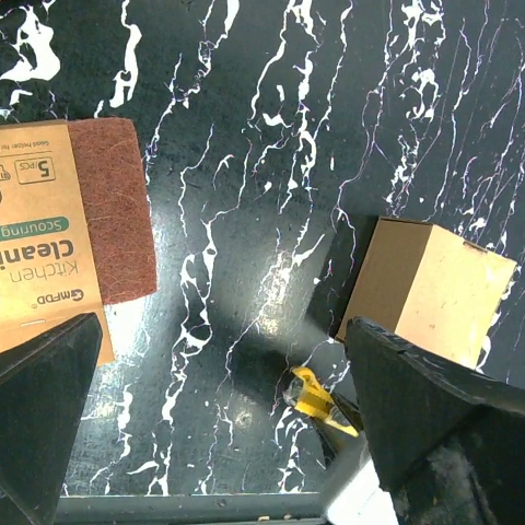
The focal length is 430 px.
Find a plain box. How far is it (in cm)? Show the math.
Position in the image: (432, 287)
Edges: (360, 272), (490, 319)
Size in pixels = √((490 - 360)² + (319 - 272)²) = 138 px
Actual size ≈ 11.3 cm
Depth = focal length × actual size / size in pixels = 430 × 11.3 / 138 = 35.2 cm
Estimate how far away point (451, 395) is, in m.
0.079
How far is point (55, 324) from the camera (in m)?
0.229
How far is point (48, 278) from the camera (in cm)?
22.3
